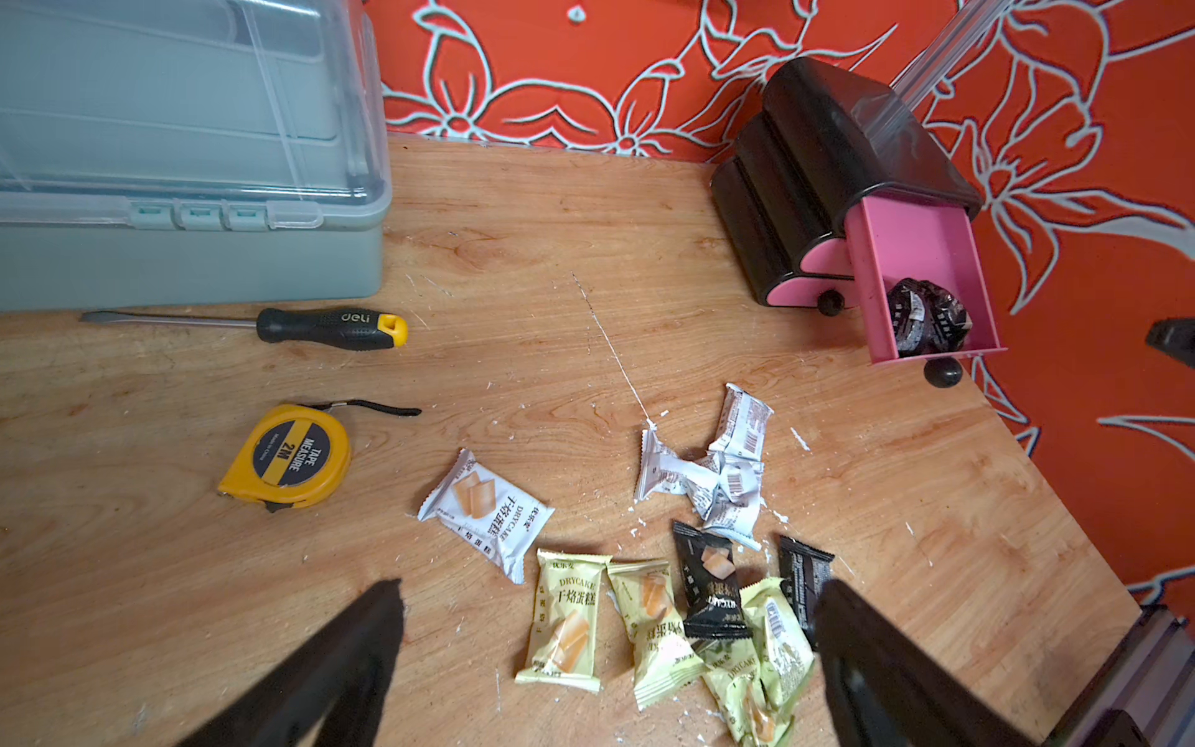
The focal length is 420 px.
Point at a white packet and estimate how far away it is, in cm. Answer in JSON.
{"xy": [495, 517], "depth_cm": 29.3}
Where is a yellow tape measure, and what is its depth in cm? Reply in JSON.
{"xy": [292, 460], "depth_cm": 26.7}
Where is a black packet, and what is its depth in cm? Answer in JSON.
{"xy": [716, 620], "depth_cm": 29.7}
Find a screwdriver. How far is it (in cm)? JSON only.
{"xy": [350, 328], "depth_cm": 31.7}
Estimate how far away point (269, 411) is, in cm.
27.7
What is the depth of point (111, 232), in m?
0.23
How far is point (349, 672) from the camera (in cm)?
8.0
